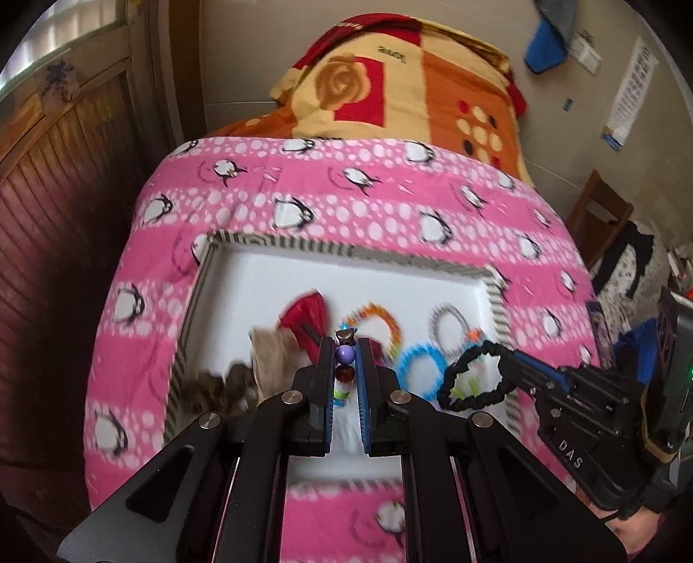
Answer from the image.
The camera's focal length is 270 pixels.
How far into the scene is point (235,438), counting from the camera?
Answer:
62 millimetres, roughly.
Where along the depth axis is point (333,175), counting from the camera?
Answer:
It's 356 millimetres away.
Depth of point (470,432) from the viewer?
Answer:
Estimated at 61 millimetres.
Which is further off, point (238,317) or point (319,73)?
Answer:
Point (319,73) is deeper.
